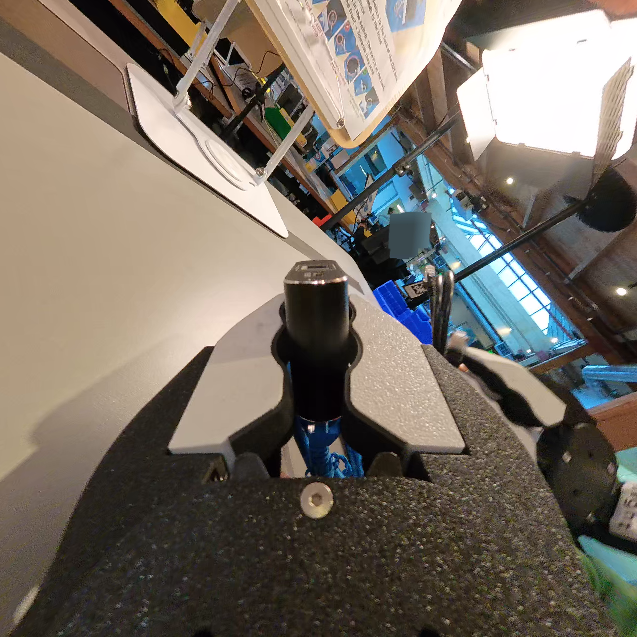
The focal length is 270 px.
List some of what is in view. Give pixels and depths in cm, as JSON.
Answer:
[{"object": "panel lamp", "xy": [548, 86], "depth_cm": 48.7}, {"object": "switch", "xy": [315, 307], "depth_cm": 8.8}, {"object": "pale worktop", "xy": [103, 275], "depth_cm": 14.3}]

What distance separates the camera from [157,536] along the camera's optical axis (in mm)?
45

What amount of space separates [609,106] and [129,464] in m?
0.667

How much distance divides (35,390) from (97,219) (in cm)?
10.8

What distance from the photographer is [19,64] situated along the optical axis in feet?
0.570

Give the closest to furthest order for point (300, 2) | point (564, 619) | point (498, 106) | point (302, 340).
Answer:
point (564, 619) → point (302, 340) → point (300, 2) → point (498, 106)

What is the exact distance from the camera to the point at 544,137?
0.570 meters

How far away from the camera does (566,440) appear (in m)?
0.193

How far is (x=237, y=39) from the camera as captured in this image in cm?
135.6

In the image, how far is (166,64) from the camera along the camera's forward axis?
1137mm

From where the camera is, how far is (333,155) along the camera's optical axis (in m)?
4.986

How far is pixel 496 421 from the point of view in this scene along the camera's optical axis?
6.8 cm

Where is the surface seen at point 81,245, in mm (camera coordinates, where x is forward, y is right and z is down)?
(142, -126, -39)

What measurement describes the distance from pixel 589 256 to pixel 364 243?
4.113m

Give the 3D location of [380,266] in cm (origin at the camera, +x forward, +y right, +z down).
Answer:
(234.8, 54.4, -45.3)

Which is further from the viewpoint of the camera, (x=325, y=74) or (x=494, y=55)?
(x=494, y=55)

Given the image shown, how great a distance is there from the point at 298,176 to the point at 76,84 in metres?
1.773

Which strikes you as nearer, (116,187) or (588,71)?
(116,187)
